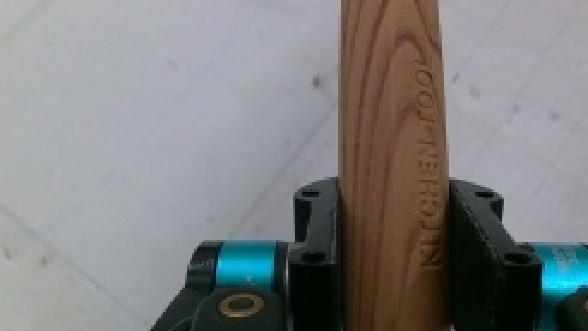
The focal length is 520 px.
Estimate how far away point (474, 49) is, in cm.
20.1
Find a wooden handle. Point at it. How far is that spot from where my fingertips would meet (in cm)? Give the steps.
Where the fingertips would meet: pixel (390, 228), depth ~ 11.2 cm
Wooden handle: pixel (394, 166), depth ~ 9.1 cm
Ahead = object depth - fingertip depth = 9.1 - 11.2 = -2.1 cm
Right of the fingertips ~ -0.1 cm
Down from the fingertips ~ -1.2 cm
Total distance = sqrt(ahead**2 + right**2 + down**2) = sqrt((-2.1)**2 + (-0.1)**2 + (-1.2)**2) = 2.4 cm
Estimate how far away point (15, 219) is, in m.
0.179
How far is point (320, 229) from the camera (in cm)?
8.9
